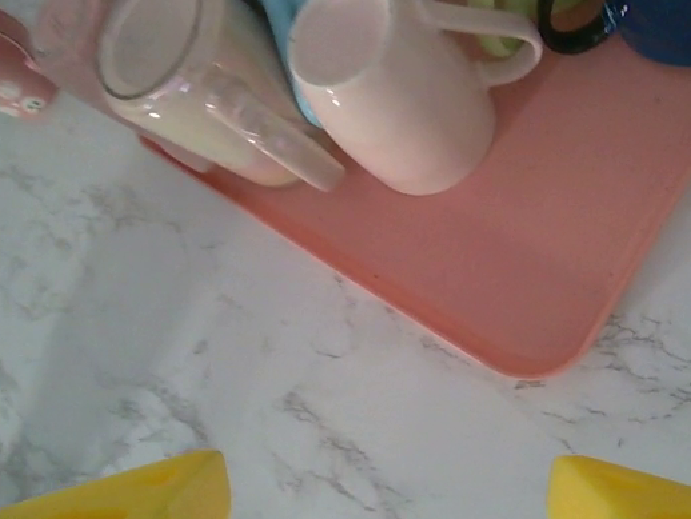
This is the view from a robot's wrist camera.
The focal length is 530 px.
<question>If x increases rightward in the image, is the image x of the cream mug at pixel x=194, y=66 minus the image x of the pale pink mug at pixel x=392, y=79 positive or negative?</question>
<answer>negative</answer>
<question>To approach the cream mug at pixel x=194, y=66, should a gripper at the image's centre head right or left in the picture?</question>
<answer>left</answer>
